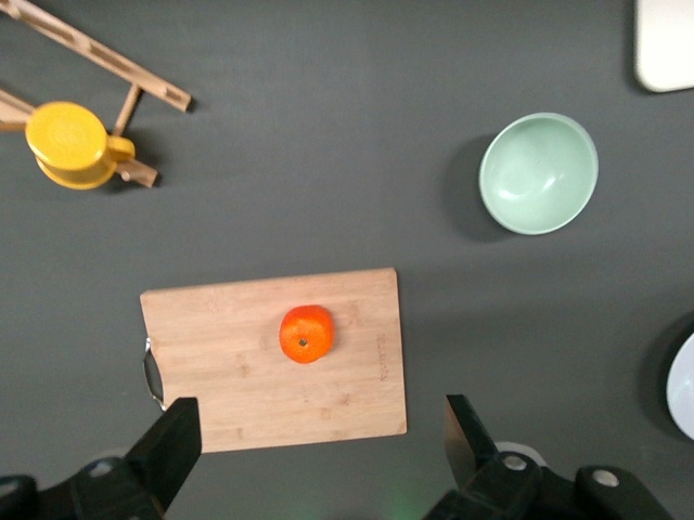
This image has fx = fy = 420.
Input: Does the orange seen at (307,329) lie on the left-hand or right-hand side of the gripper?
Output: Easy: left.
Input: Should the TCP slide left or right to align with the wooden board seen at (213,333)?
Output: left
Input: Distance from the jaw tips to the wooden board seen at (213,333) along the approach axis?
Output: Still 0.386 m.
Input: Tell me whether the jaws would still fall short of the orange seen at (307,329) once pushed 0.79 m along their axis.
Output: No
